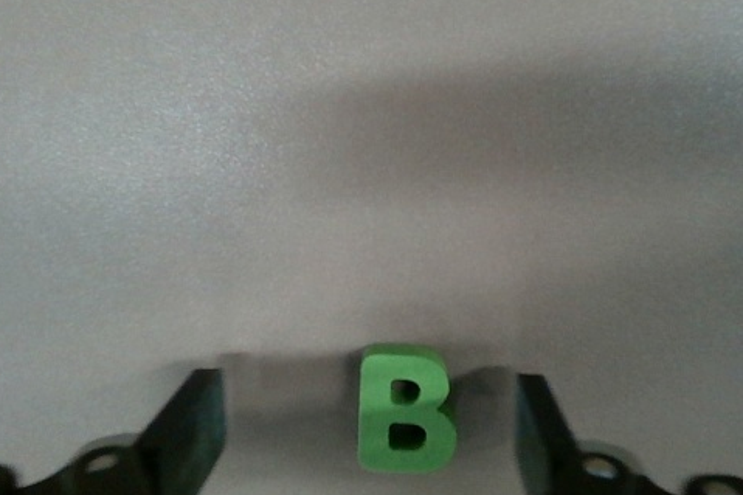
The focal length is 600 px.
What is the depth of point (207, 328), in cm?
15.7
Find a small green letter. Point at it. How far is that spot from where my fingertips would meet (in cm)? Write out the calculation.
Where the fingertips would meet: pixel (368, 411), depth ≈ 16.4 cm
Small green letter: pixel (407, 433), depth ≈ 15.5 cm
Ahead = object depth - fingertip depth = 15.5 - 16.4 = -0.9 cm
Right of the fingertips ≈ 1.0 cm
Down from the fingertips ≈ 0.2 cm
Distance = √(ahead² + right² + down²) = √((-0.9)² + 1.0² + 0.2²) = 1.4 cm
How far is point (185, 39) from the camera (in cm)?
15.0
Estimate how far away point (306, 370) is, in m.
0.158
